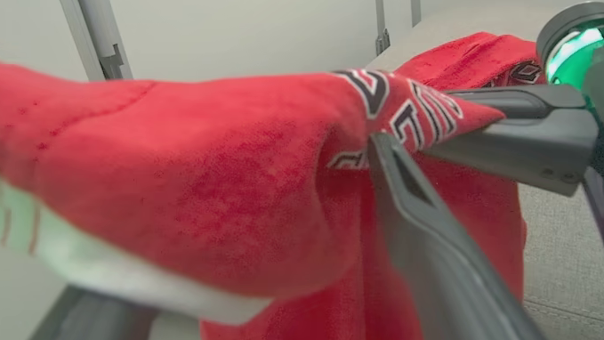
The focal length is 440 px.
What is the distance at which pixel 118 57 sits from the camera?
0.66 metres

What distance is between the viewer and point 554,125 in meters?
0.14

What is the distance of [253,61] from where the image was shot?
954 mm

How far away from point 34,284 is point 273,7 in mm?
724

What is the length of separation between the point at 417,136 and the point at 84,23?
63.6cm

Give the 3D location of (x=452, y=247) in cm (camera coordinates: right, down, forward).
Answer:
(2.4, 1.2, 7.1)

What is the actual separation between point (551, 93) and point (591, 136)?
0.81 inches

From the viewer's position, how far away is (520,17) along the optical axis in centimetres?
96.6

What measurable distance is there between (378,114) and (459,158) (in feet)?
0.18

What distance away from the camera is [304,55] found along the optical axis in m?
1.14

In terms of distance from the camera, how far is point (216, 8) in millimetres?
825

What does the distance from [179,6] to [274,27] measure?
0.30 metres

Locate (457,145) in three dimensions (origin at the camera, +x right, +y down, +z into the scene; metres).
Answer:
(0.052, -0.008, 0.146)

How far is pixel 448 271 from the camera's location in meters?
0.07

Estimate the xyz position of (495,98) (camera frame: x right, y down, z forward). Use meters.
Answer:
(0.070, -0.026, 0.155)

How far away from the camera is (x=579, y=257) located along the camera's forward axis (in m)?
0.35

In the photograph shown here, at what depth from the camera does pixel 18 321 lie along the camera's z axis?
60.0 cm
